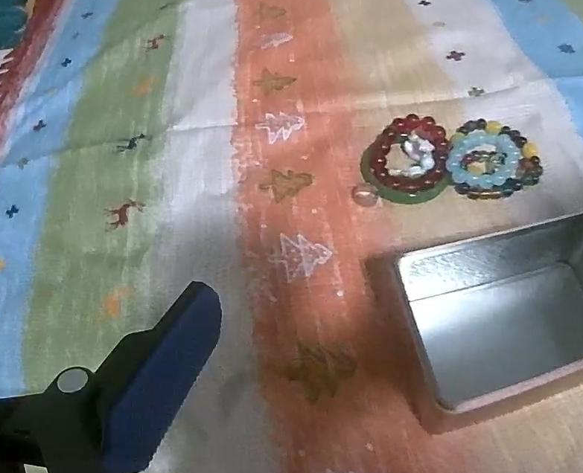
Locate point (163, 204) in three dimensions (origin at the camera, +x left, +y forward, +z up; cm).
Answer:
(10.5, 36.5, 2.3)

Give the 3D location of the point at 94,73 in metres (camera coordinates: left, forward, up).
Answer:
(0.240, 0.481, 0.175)

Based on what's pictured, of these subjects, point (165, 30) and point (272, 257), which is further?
point (165, 30)

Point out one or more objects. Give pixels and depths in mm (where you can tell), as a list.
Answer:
- pale blue bead bracelet [491, 163]
- red bead bracelet [405, 159]
- striped cloth [116, 145]: 409 mm
- open metal tin [511, 316]: 274 mm

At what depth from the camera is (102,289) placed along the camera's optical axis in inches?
12.92

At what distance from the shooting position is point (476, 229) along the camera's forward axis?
0.324m

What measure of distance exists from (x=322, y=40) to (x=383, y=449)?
0.402m

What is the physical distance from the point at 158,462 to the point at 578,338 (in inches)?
11.15

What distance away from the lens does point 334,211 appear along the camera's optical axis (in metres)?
0.343

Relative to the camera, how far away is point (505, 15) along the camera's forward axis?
0.463m

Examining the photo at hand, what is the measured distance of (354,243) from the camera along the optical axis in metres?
0.327

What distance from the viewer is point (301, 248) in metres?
0.326

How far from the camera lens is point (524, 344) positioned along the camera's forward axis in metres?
0.265

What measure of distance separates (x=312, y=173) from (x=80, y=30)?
425 mm

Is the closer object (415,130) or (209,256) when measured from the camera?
(209,256)

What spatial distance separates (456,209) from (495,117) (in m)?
0.114

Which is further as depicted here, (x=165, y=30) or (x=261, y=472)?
(x=165, y=30)

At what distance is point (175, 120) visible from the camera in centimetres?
41.7
